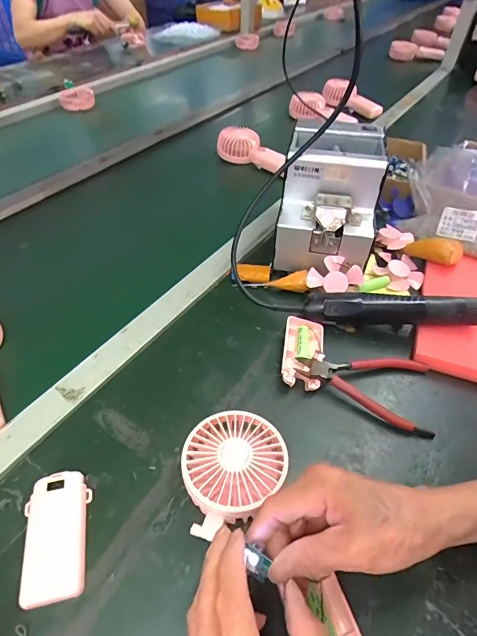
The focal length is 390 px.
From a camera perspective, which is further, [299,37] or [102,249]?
[299,37]

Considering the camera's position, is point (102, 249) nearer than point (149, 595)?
No

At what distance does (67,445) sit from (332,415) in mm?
265

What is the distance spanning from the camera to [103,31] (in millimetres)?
1239

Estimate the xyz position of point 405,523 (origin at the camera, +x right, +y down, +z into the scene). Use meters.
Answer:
(0.107, 0.132, 0.248)

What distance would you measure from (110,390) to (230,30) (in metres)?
1.557

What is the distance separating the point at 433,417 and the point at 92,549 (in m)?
0.344

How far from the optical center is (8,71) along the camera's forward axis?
3.811ft

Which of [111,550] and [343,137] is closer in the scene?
[111,550]

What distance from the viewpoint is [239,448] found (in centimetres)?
32.8

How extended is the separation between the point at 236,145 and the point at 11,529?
704 mm

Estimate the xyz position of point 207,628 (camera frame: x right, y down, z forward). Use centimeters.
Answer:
(-1.7, 17.2, 21.4)

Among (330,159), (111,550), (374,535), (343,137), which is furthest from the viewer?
(343,137)

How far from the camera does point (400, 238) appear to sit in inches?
22.16

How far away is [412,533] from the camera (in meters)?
0.246

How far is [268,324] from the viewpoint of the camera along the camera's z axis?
49.1cm

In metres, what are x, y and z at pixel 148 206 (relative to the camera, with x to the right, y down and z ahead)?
(-0.227, -0.281, 0.969)

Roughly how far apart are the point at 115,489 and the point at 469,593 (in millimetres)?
298

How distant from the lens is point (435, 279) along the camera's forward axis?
0.519 meters

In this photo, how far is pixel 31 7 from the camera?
125.1 centimetres

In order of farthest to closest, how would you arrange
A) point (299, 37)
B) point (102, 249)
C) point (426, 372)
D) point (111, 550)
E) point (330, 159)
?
point (299, 37), point (102, 249), point (330, 159), point (426, 372), point (111, 550)

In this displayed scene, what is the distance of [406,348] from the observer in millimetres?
470

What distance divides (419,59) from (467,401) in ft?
4.075
